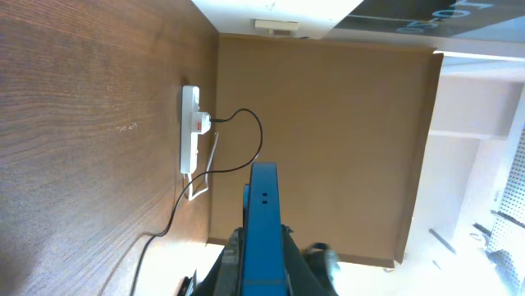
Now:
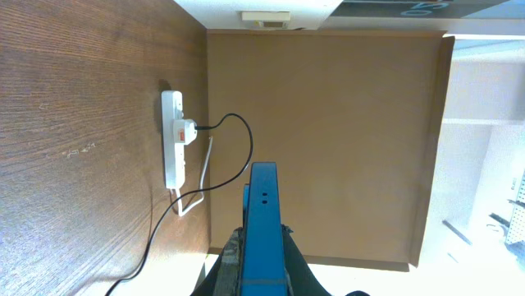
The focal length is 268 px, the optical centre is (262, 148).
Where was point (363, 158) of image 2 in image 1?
[357, 159]
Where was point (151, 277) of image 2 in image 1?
[165, 249]
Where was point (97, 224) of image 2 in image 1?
[133, 192]
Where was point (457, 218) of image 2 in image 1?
[443, 227]
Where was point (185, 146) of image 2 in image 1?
[199, 136]
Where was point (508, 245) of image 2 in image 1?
[488, 253]
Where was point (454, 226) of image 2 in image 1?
[440, 235]
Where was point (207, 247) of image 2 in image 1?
[206, 237]
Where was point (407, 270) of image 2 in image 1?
[392, 266]
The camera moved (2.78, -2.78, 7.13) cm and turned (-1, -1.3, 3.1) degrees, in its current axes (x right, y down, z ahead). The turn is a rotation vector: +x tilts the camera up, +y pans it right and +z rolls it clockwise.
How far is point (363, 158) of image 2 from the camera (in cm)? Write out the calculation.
In image 1: (357, 159)
Lens distortion: small
Without the rotation = (357, 159) rotated by (1, 1.3, -3.1) degrees = (364, 149)
Shift in y = 149 - 158 = -9 px, too small to triangulate
Depth by eye ≈ 93.5 cm
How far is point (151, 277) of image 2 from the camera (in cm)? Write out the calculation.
In image 1: (165, 249)
Lens distortion: small
Without the rotation = (165, 249) rotated by (1, 1.3, -3.1) degrees = (178, 248)
Shift in y = 248 - 277 = -29 px
Pixels from centre = 248 - 148 = 100 px
Depth = (focal length × move down - pixels from centre × move ahead) / shift = (268 × (-2.78) - 100 × 7.13) / (-29) = (-745.04 - 713) / (-29) = -1458.04 / (-29) = 50.3 cm
